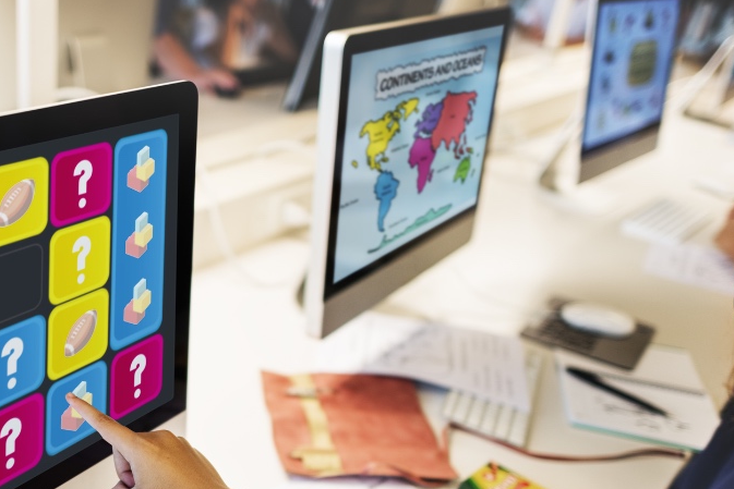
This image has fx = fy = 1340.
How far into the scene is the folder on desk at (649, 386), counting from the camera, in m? Approx. 1.571 meters
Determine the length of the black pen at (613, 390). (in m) Approx. 0.134 meters
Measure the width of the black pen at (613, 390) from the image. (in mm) Approx. 9 millimeters
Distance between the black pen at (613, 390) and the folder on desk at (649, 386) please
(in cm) Approx. 5.4 centimeters
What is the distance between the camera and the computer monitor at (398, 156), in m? Approx. 1.409 meters
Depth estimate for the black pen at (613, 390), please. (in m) Approx. 1.548 meters
